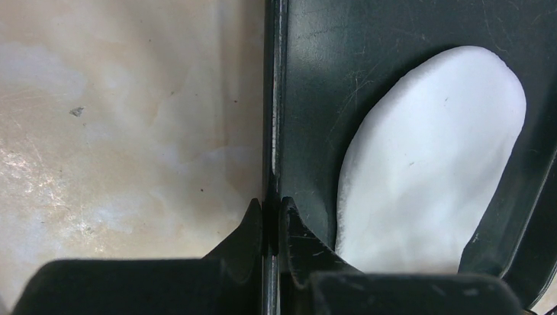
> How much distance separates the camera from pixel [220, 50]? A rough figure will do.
12 centimeters
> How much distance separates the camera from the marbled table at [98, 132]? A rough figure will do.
12 centimeters
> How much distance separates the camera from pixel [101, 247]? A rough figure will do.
13 centimeters
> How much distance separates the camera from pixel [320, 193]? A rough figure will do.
17 centimeters
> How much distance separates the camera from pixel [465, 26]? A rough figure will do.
16 centimeters
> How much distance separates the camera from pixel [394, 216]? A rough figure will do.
18 centimeters
